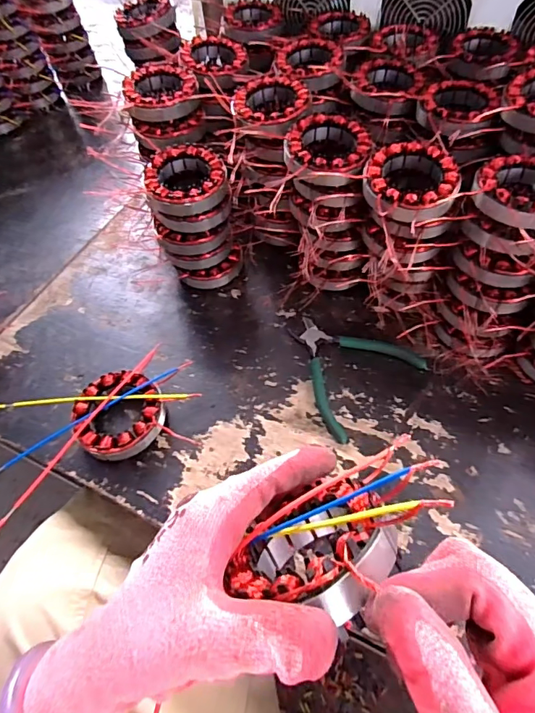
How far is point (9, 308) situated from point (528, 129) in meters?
0.614

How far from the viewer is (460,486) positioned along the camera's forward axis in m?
0.432

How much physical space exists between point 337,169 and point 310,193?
41 millimetres

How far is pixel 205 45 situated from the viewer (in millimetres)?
544

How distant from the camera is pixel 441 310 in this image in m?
0.485

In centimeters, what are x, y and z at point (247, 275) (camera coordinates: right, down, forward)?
(-2.6, -10.9, 58.6)

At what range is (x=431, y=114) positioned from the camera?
442 mm

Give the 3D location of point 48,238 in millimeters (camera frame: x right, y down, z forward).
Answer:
(-312, -171, 639)

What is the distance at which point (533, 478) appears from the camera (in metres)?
0.430

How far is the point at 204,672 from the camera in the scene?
200 mm

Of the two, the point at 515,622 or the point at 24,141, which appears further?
the point at 24,141

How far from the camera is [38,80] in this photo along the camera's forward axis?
2.553ft

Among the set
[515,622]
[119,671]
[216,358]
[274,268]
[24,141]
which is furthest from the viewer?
[24,141]

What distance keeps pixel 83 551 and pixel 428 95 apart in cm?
57.4

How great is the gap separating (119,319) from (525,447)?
0.466 m

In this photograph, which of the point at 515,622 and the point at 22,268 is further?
the point at 22,268

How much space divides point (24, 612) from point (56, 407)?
0.598ft

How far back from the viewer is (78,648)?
0.234m

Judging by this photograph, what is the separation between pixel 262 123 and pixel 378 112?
14.5 cm

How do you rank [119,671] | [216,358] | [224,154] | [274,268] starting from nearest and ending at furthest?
[119,671] < [224,154] < [216,358] < [274,268]

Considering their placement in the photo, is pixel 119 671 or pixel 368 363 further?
pixel 368 363

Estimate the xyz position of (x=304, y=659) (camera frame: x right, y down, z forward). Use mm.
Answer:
(14, 113, 185)

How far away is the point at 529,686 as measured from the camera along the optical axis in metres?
0.171
